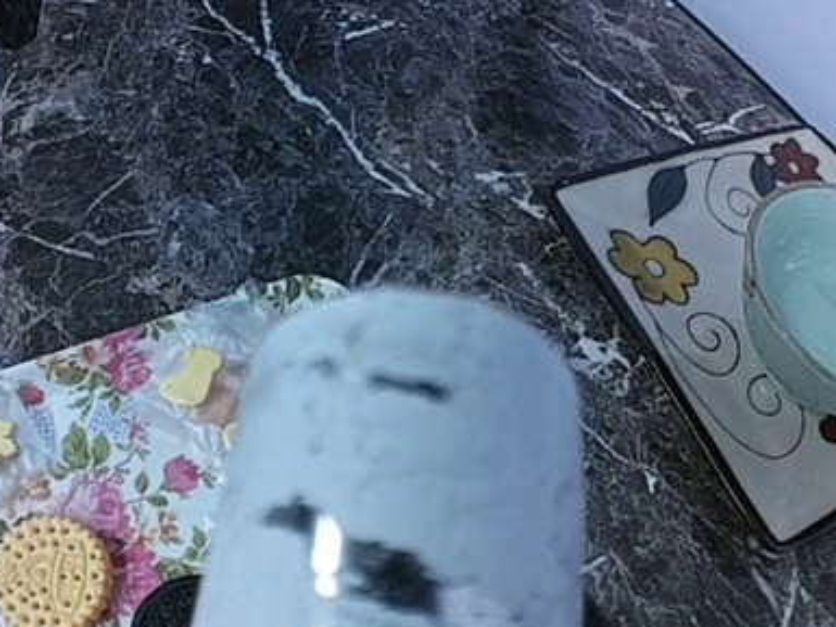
hey, quick one: which side does the round cookie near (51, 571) need to scoot toward to be centred horizontally in the picture? -> right
Which lateral direction should the floral tray near (118, 458) be displaced in so that it is horizontally centred in the frame, the camera remaining stationary? -> right
Is the round cookie down or up from the floral tray near (118, 458), going by the image? -> down
